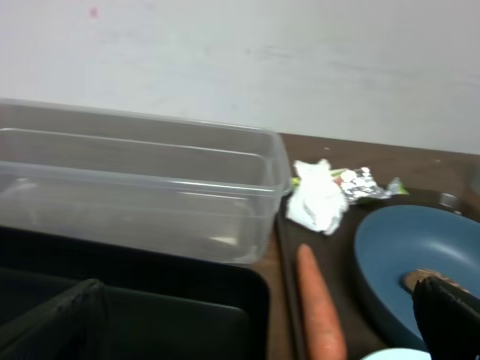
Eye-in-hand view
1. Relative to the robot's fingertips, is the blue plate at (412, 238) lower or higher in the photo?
higher
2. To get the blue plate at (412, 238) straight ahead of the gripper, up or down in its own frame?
down
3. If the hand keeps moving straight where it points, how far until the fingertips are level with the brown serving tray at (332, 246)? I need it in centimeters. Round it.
23 cm
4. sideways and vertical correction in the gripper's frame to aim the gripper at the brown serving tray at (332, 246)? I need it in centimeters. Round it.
right 8 cm, down 16 cm
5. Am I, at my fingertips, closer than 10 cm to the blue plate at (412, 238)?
no
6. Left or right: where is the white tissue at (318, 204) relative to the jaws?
right
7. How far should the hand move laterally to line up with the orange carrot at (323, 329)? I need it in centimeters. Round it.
right 5 cm
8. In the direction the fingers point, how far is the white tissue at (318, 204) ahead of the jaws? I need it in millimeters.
268 mm
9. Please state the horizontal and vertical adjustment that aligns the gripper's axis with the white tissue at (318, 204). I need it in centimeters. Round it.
right 7 cm, down 13 cm
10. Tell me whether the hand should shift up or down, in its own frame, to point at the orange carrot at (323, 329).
down
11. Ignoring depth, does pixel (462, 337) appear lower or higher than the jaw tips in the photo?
lower
